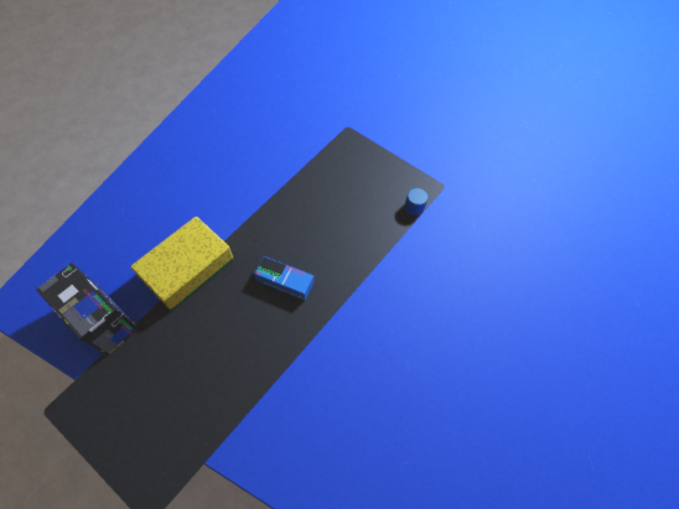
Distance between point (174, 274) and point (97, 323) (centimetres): 11.2
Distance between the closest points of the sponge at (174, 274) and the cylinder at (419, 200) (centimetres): 27.0
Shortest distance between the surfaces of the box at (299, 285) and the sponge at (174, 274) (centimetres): 4.5
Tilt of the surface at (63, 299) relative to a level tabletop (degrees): 0
